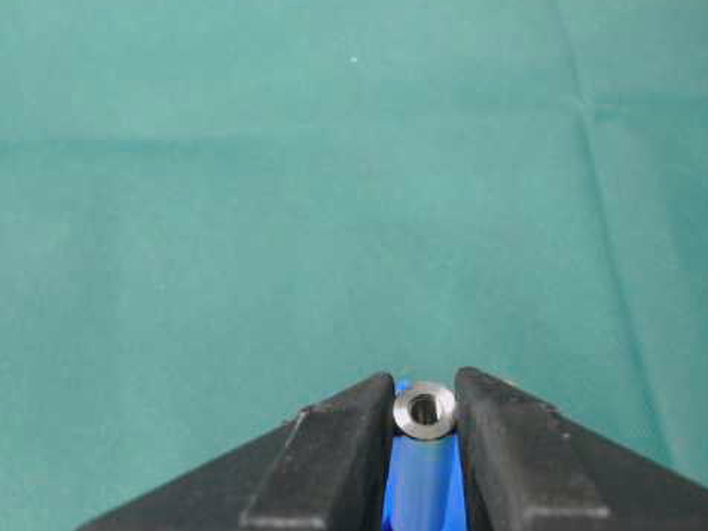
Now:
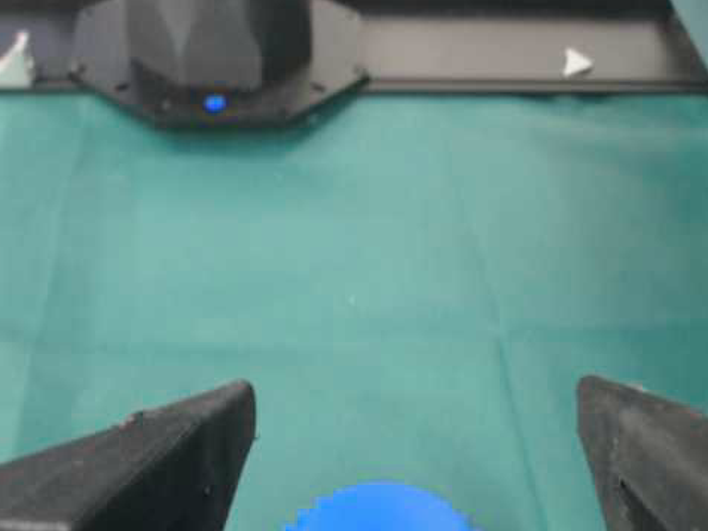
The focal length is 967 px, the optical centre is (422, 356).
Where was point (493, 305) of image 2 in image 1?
[568, 63]
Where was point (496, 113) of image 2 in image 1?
out of view
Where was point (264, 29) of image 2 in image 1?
out of view
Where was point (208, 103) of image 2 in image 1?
out of view
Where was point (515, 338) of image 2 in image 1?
[603, 115]
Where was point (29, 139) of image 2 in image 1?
out of view
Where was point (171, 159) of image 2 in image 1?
out of view
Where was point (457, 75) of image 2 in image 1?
out of view
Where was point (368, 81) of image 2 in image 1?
out of view
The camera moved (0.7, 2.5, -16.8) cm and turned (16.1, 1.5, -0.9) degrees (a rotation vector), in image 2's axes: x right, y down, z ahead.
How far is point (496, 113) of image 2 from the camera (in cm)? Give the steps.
Match in image 1: out of view, so can't triangulate
Depth ≈ 72.2 cm
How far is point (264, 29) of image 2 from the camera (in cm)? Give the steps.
Match in image 1: out of view, so can't triangulate
Depth ≈ 69.2 cm
